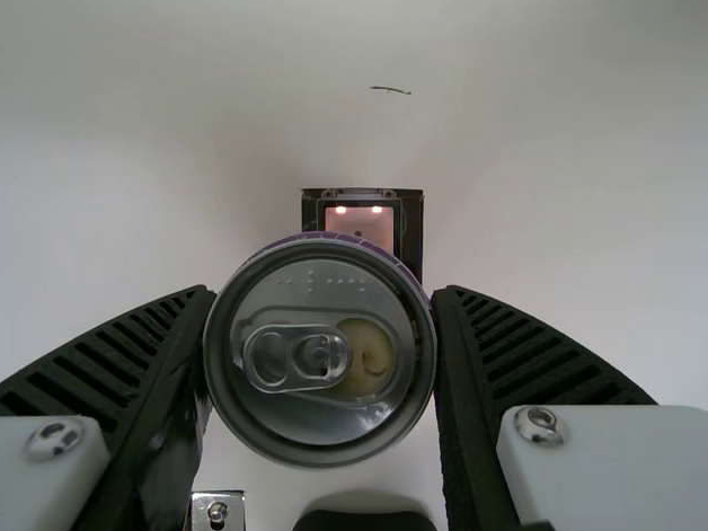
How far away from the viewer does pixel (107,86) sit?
The depth is 24.7 centimeters.
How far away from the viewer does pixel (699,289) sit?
The depth is 26.6 centimeters.
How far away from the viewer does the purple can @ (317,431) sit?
The depth is 10.5 centimeters.
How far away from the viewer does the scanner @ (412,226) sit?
The depth is 25.8 centimeters.
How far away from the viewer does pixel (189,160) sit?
The depth is 25.3 centimeters.
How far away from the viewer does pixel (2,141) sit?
The depth is 25.0 centimeters.
